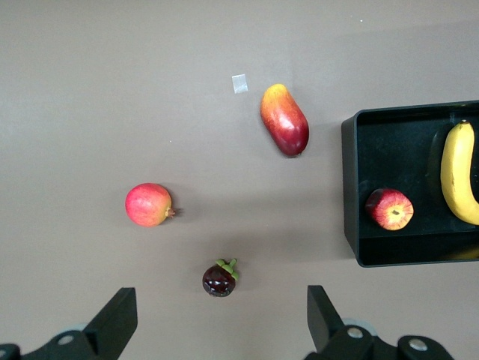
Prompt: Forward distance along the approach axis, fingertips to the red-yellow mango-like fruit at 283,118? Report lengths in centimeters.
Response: Approximately 31.3 centimeters.

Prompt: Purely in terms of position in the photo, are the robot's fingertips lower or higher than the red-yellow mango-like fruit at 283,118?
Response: The robot's fingertips are lower in the photo.

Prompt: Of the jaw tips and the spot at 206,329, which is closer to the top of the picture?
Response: The jaw tips are nearer the top of the picture than the spot at 206,329.

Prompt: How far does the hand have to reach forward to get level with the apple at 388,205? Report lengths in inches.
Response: About 12.1 inches along the axis.

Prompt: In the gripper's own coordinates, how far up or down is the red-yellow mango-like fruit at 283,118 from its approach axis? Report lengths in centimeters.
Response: Move 13.9 centimeters up.

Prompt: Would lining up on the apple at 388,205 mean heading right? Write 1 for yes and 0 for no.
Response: 1

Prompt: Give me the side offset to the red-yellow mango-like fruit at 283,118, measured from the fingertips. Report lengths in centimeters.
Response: 7.6 centimeters right, roughly.

